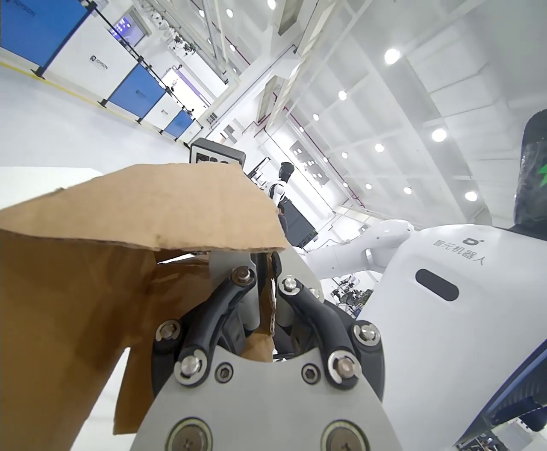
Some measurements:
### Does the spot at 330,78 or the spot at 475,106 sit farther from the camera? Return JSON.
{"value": "spot at 330,78"}

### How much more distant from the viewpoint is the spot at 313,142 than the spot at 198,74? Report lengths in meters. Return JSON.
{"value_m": 1.35}

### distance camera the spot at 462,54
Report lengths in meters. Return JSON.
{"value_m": 2.61}

